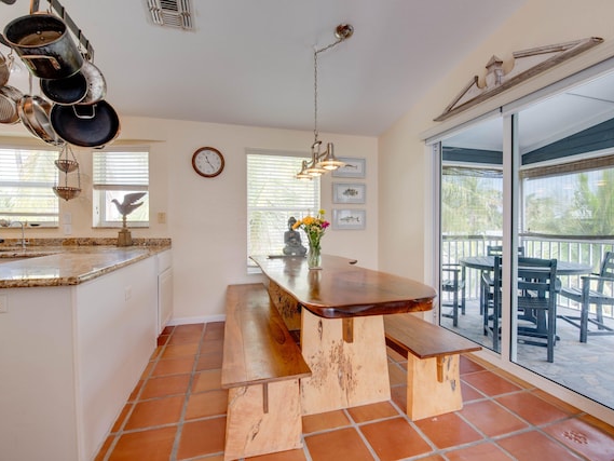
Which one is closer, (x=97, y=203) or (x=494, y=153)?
(x=494, y=153)

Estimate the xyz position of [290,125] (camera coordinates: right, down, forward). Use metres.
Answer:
(-0.19, -1.30, 3.71)

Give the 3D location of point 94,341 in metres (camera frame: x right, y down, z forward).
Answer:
(-1.05, 0.55, 1.52)

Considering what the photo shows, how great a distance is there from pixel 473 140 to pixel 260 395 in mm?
2765

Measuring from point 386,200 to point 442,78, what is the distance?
5.07 feet

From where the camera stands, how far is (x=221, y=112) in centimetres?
338

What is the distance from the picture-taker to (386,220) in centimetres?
389

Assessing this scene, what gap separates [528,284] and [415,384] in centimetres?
125

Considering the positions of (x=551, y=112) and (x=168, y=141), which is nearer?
(x=551, y=112)

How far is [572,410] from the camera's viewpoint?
175 cm

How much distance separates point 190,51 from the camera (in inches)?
98.3

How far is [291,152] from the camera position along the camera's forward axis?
3864 millimetres

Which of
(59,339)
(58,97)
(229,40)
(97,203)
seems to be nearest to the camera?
(59,339)

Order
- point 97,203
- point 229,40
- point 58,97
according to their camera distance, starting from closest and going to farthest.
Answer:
point 58,97 < point 229,40 < point 97,203

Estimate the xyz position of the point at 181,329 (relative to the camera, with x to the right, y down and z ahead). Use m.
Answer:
(-1.39, 1.11, 3.38)

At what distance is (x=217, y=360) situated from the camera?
2.63 m

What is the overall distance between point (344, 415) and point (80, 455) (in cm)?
133

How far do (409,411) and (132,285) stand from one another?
2.01 m

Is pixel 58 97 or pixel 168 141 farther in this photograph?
pixel 168 141

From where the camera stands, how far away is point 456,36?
7.62 ft

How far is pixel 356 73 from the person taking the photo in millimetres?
2795

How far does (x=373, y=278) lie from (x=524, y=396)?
132 cm

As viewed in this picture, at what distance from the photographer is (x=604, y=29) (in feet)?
5.06
